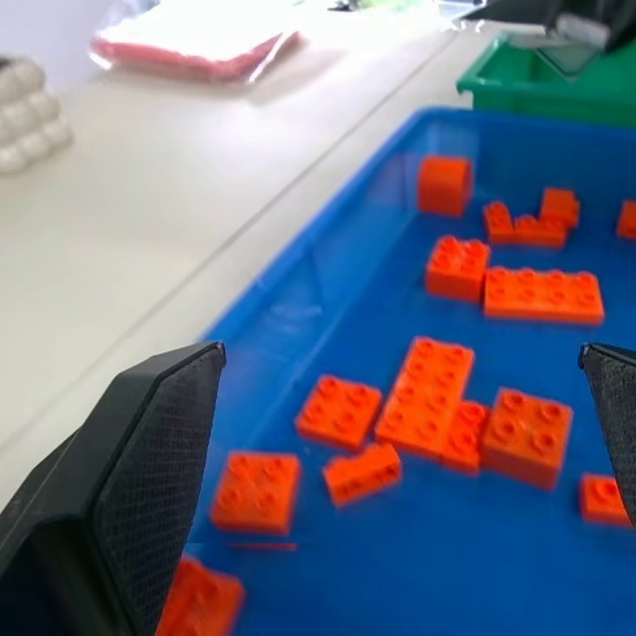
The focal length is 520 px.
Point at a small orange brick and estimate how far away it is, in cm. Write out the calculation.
Location: (353, 477)
Opposite edges: (327, 486), (398, 458)
Size in pixels = √((398 − 327)² + (486 − 458)²) = 76 px
Actual size ≈ 3.0 cm
Distance from the camera = focal length × actual size ÷ size in pixels = 520 × 3.0 ÷ 76 = 20.5 cm
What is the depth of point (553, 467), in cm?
19.7
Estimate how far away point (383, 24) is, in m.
0.71
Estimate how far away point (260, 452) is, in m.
0.23
